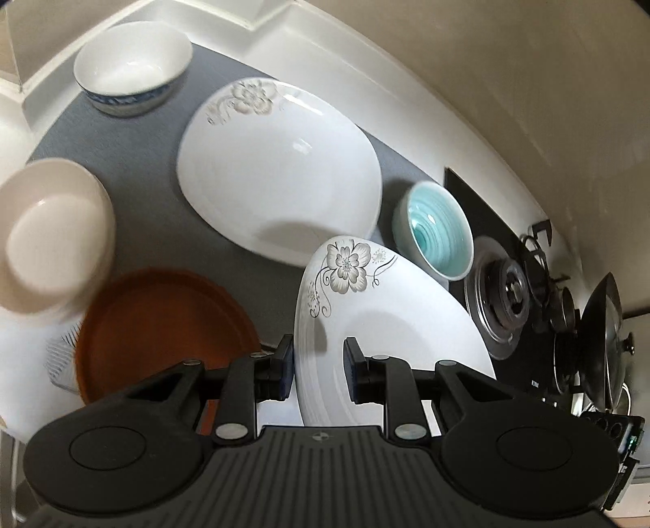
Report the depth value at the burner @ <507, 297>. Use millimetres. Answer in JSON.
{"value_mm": 401}
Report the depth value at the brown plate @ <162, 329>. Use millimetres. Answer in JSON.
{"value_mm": 211}
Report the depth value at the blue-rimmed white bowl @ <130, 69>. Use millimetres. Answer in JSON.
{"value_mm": 200}
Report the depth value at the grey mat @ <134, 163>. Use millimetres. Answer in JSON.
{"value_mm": 226}
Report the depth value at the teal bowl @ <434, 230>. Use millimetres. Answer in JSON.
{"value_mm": 380}
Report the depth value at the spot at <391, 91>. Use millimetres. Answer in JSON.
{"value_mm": 440}
